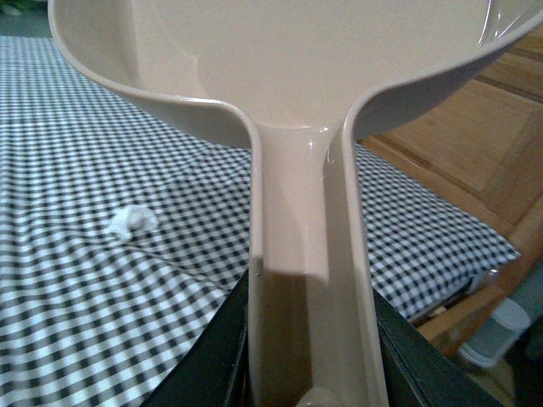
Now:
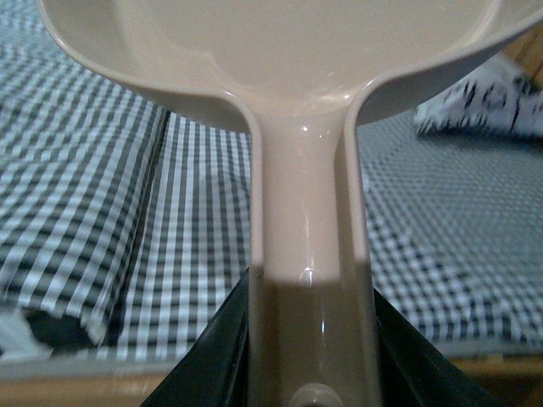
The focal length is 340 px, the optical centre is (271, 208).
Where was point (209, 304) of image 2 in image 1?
hidden
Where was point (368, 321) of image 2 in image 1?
on the gripper
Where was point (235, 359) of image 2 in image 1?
on the gripper
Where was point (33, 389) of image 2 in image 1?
out of view
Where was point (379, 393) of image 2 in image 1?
on the gripper
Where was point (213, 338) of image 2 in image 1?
on the gripper
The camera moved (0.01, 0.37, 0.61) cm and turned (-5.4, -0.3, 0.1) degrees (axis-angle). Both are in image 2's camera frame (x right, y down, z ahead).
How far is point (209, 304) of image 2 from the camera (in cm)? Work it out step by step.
In image 1: hidden, so can't triangulate
Depth by eye ≈ 38.3 cm
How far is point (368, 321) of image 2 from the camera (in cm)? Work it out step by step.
In image 1: it moves with the camera, so can't triangulate
Depth by eye ≈ 7.5 cm
